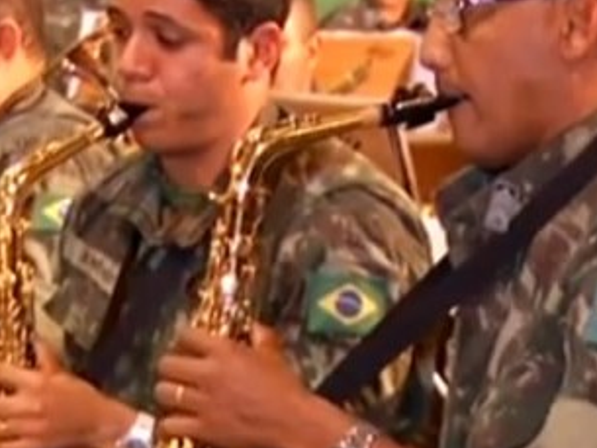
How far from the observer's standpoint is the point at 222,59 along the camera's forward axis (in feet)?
8.59

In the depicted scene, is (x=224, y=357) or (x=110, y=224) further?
(x=110, y=224)

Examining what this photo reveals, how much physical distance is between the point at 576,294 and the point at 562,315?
1.2 inches

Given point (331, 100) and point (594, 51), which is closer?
point (594, 51)

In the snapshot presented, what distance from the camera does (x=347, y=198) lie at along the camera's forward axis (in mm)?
2491

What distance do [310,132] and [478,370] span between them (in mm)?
450

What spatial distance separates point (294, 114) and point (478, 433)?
872 mm

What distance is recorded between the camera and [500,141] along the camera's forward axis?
210cm

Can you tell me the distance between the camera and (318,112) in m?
3.10

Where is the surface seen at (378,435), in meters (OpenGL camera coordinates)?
(0.07, -0.19, -1.97)

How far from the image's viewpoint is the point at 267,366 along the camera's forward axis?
80.0 inches

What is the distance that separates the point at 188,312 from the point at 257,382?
549 mm

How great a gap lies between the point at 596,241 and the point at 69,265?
911 millimetres

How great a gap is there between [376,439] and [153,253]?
2.40ft

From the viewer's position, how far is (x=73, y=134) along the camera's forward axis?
294cm

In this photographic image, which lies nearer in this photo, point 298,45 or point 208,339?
point 208,339

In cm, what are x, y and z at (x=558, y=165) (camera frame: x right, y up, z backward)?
(25, 6, -207)

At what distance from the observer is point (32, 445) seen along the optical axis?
2448 mm

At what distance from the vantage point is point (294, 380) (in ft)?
6.66

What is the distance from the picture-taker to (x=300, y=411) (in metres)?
1.98

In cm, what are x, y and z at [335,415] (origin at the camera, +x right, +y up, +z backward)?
(3, -17, -198)

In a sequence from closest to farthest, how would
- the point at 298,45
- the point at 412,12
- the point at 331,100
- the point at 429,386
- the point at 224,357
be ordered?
the point at 224,357
the point at 429,386
the point at 331,100
the point at 298,45
the point at 412,12

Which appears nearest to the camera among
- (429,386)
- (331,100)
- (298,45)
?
(429,386)
